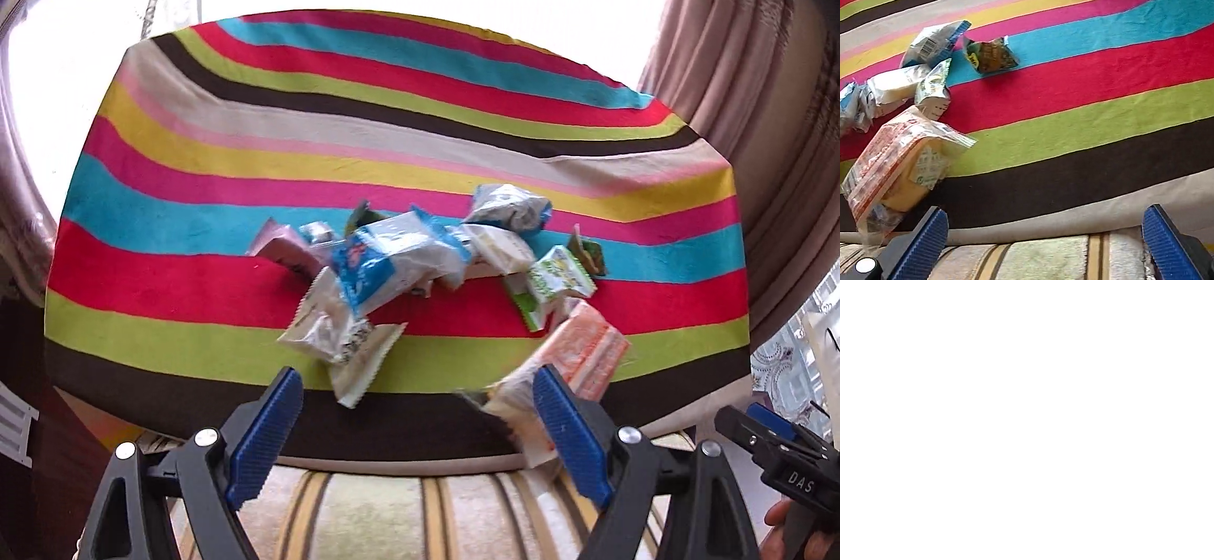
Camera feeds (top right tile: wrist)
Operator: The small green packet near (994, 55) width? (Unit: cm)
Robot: 4.7 cm
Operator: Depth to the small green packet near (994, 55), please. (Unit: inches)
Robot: 10.4 in
